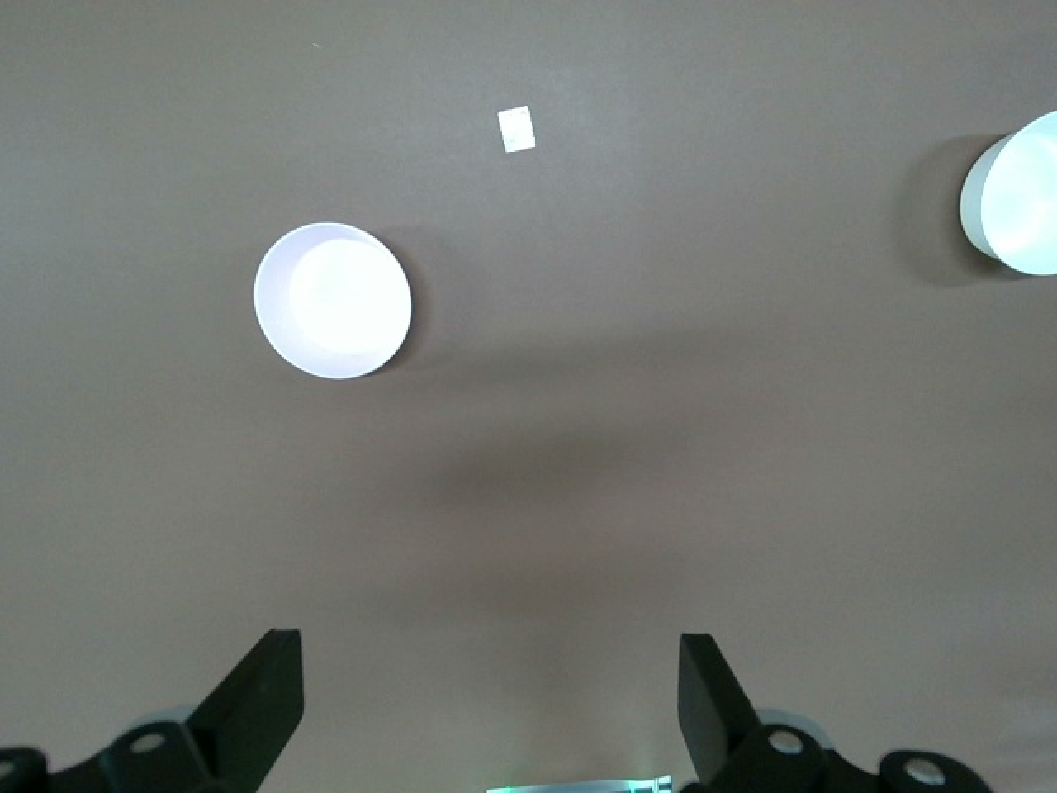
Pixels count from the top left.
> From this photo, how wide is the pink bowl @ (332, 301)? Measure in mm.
123 millimetres.
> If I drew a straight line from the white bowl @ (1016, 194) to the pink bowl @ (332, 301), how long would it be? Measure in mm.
532 millimetres.
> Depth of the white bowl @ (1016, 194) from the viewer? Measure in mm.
470 millimetres.
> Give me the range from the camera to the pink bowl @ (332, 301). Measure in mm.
528 millimetres.
